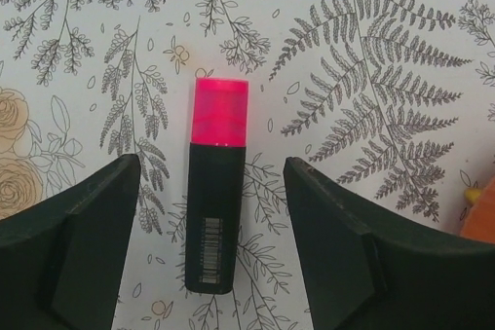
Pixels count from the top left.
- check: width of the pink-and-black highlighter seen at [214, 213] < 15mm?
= no
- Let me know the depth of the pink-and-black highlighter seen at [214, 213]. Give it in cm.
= 18.2
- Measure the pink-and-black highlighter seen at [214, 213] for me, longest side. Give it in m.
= 0.104
